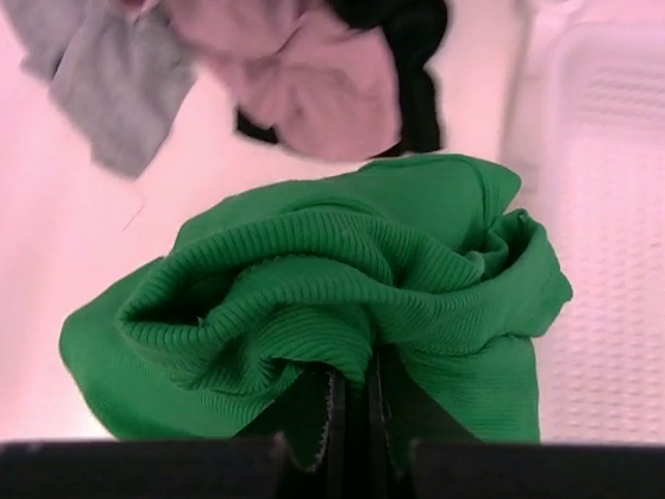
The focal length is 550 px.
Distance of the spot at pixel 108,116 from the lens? 46.3 cm
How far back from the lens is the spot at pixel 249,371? 11.6 cm
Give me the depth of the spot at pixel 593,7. 50.1 cm
